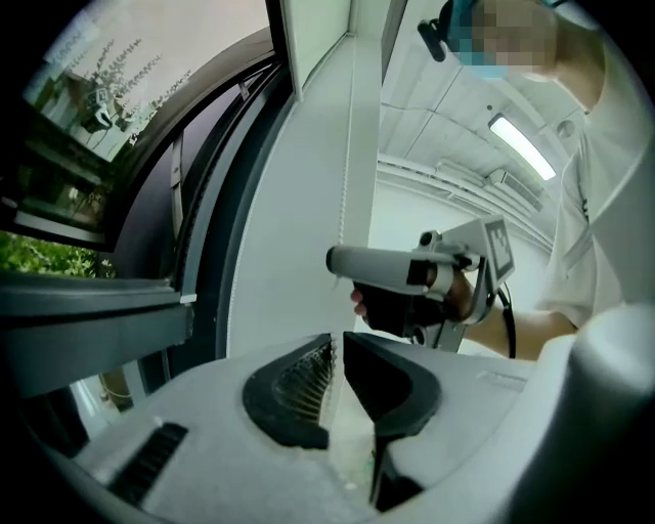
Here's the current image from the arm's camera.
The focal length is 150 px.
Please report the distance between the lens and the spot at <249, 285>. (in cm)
26.3 centimetres
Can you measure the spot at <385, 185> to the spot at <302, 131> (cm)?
171.7 centimetres
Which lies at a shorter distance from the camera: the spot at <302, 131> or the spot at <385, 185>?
the spot at <302, 131>
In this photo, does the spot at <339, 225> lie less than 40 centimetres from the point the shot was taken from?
yes
